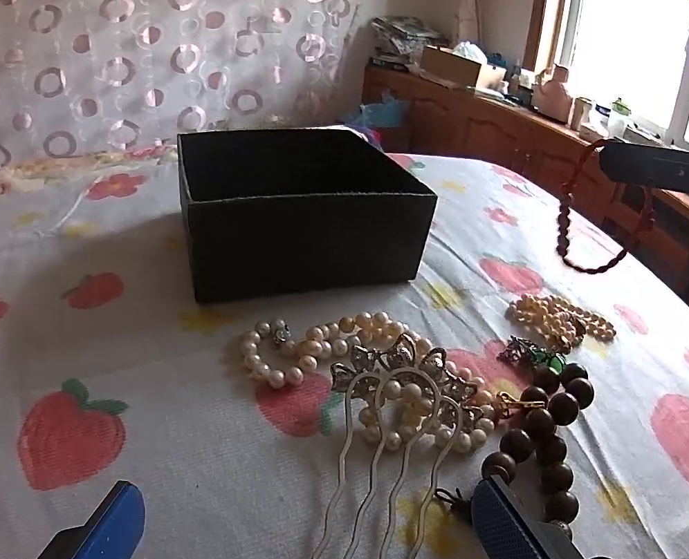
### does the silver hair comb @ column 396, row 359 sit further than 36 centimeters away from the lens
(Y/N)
N

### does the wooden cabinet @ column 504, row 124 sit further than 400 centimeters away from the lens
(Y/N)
N

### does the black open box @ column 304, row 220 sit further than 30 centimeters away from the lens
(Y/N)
N

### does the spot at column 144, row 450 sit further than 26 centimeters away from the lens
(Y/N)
N

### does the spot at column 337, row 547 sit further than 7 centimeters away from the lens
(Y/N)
Y

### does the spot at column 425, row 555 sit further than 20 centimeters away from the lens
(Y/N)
N

